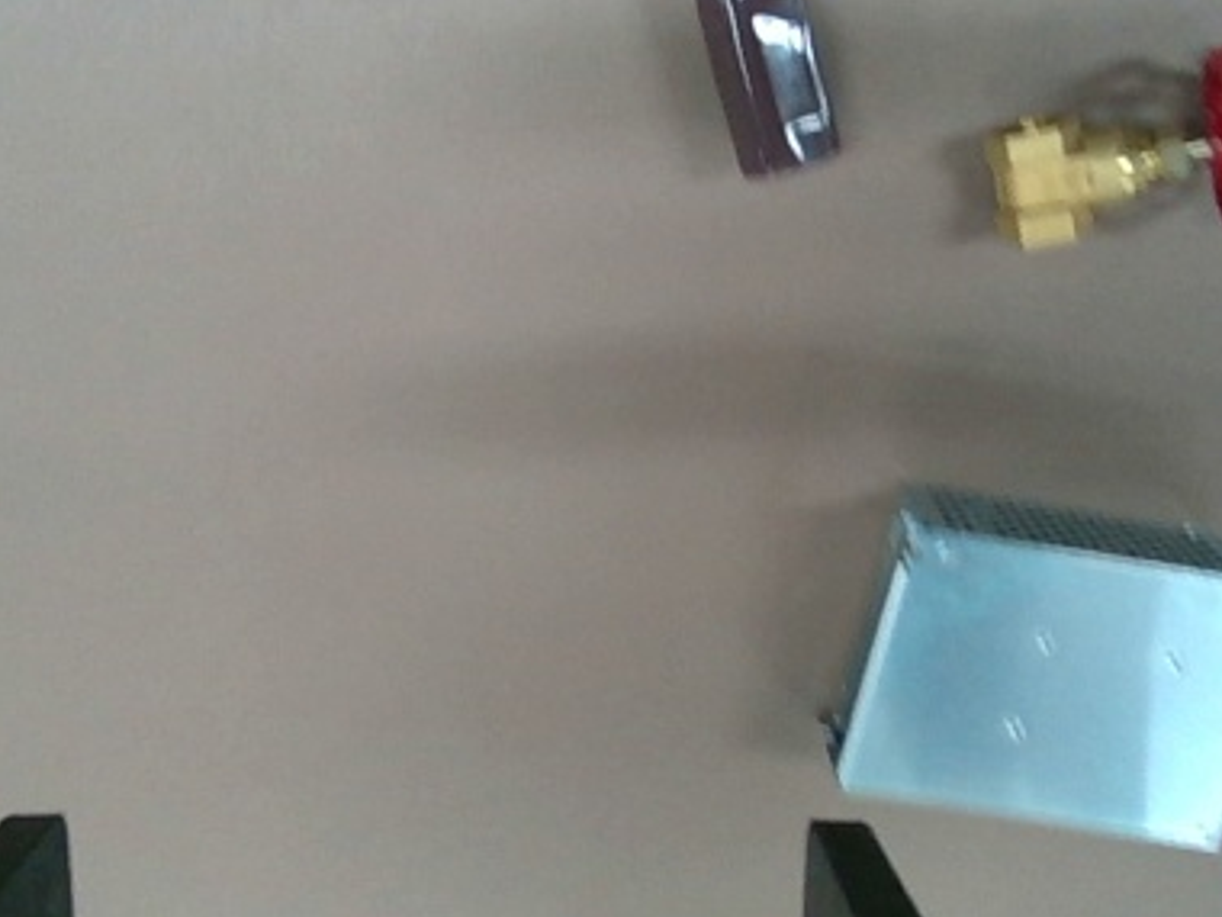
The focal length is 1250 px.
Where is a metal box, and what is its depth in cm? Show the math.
Location: (1078, 670)
Opposite edges: (1052, 822), (1101, 517)
Span in the image = sqrt((1101 - 1052)^2 + (822 - 517)^2) = 309 px
Real span ≈ 10.4 cm
Depth = focal length * real span / span in the image = 1250 * 10.4 / 309 = 42.1 cm
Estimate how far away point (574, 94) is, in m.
0.381
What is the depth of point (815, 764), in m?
0.458
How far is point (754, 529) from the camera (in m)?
0.427
